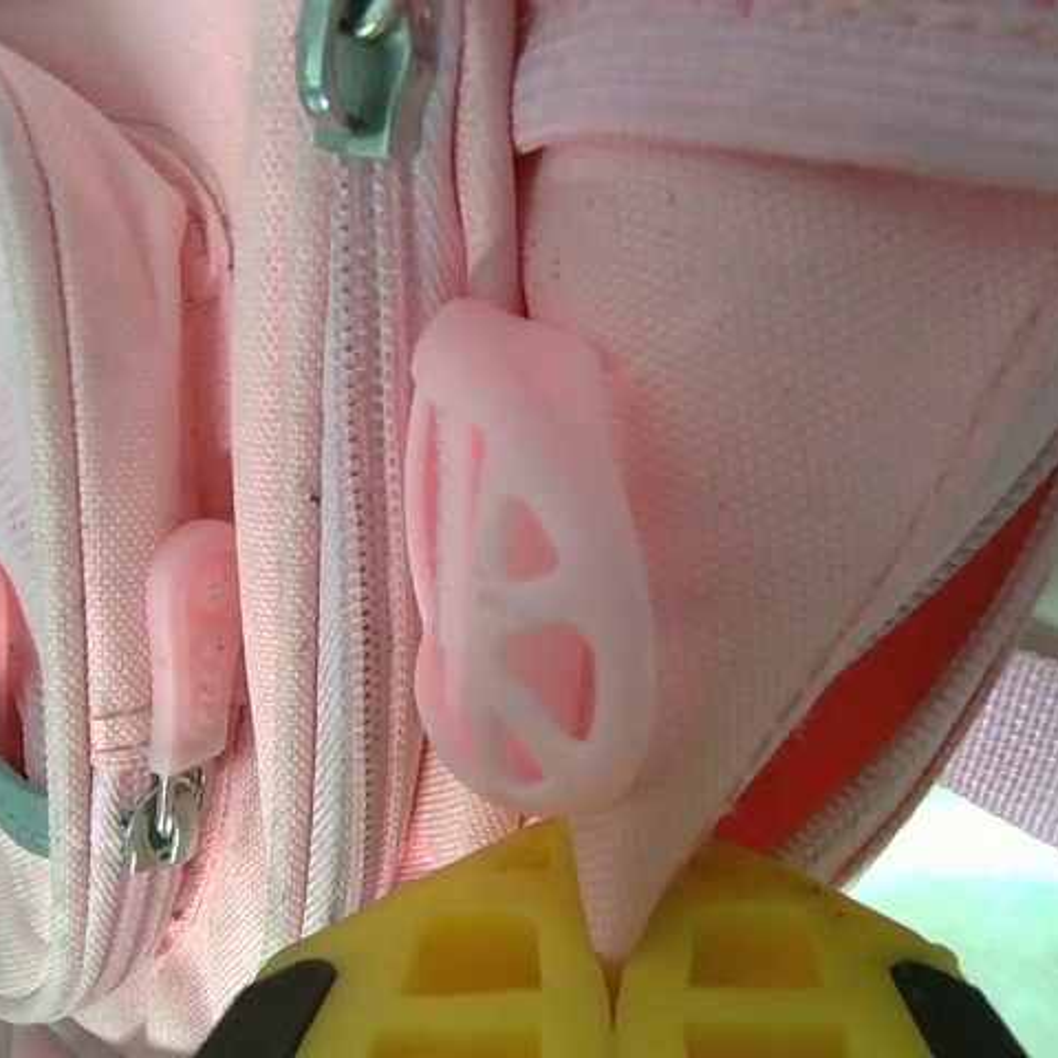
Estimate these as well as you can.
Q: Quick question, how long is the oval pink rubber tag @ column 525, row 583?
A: 4.2 cm.
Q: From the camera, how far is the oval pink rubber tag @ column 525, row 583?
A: 7.0 cm.
